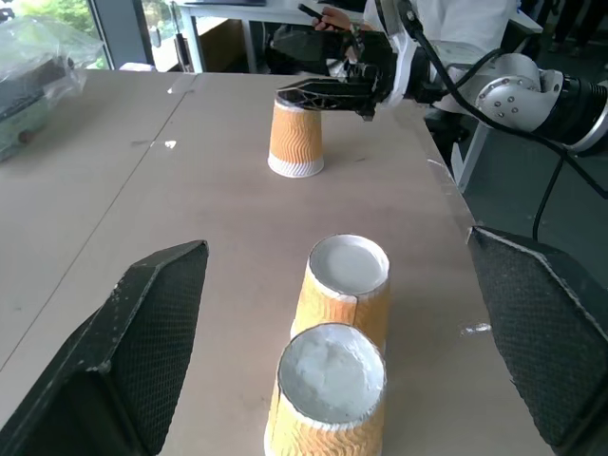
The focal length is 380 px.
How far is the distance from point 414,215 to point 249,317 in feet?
0.68

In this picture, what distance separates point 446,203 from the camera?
409 millimetres

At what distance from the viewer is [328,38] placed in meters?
0.37

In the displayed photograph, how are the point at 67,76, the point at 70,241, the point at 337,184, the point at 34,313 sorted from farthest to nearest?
the point at 67,76, the point at 337,184, the point at 70,241, the point at 34,313

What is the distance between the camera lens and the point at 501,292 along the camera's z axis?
0.08m

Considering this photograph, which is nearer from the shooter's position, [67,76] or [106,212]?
[106,212]

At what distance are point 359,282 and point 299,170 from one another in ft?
0.81

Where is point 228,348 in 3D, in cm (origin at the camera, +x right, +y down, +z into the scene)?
(-5.6, 8.7, 27.5)

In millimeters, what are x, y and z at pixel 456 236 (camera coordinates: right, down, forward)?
(149, 6, 369)

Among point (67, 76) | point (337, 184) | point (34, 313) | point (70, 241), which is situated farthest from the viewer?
point (67, 76)

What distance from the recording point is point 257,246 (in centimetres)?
35.7

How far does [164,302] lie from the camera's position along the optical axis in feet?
0.24

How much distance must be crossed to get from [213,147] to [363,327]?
1.149ft

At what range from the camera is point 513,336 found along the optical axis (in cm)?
7.9

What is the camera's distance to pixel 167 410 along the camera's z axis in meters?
0.07

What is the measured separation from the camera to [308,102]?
36.5cm

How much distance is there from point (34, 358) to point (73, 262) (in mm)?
95

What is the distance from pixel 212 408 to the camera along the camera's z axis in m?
0.24

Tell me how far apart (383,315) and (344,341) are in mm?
57

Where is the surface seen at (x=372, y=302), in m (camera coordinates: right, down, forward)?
(0.040, 0.042, 0.218)

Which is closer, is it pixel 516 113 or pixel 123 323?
pixel 123 323

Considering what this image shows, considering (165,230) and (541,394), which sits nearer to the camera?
(541,394)

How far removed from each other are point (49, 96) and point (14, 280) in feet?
1.07
